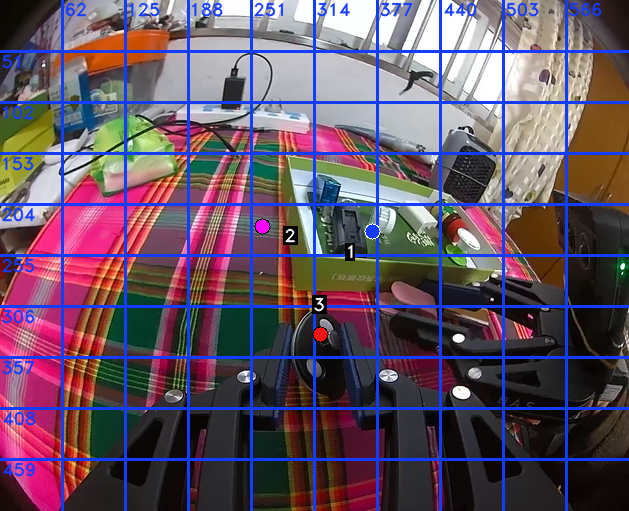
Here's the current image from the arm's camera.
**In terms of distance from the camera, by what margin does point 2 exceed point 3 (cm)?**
8.8 cm.

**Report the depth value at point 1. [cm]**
Point 1 sits about 23.8 cm away.

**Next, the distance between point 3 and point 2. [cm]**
Approximately 12.0 cm.

